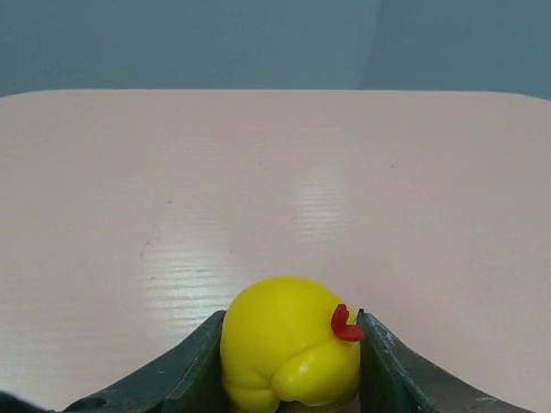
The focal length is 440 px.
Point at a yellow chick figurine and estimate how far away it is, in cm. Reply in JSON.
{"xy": [292, 337], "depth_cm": 9.4}
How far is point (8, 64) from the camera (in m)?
0.386
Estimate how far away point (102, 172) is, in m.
0.191
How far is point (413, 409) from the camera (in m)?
0.074
